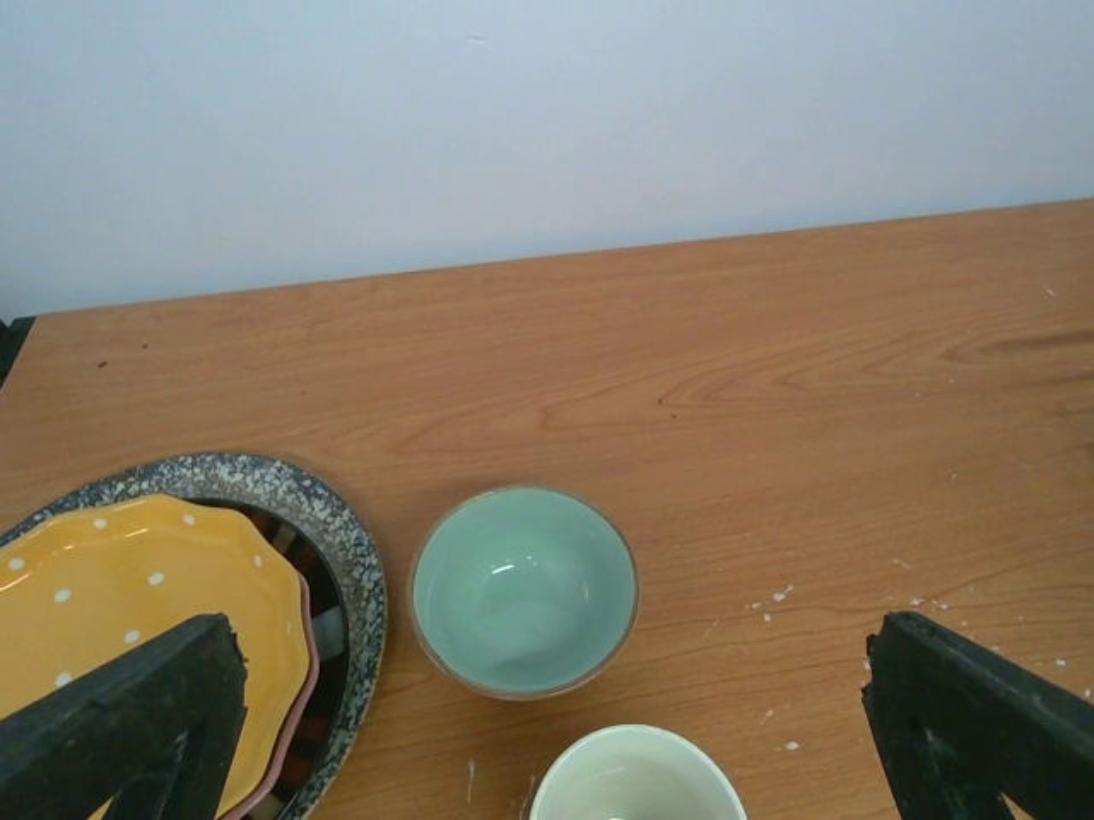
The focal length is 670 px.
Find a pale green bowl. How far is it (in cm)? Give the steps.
Pixel: (525, 576)
Opposite edges: (426, 544), (623, 643)
Apparent size = √((623 − 426)² + (643 − 544)²) = 220 px
Physical size ≈ 11.7 cm
Depth = focal length × physical size ÷ apparent size = 670 × 11.7 ÷ 220 = 35.6 cm
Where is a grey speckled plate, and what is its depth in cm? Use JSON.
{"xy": [229, 479], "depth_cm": 44.8}
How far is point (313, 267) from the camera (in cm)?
61.3
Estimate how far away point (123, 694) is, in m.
0.07
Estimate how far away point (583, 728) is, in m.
0.36
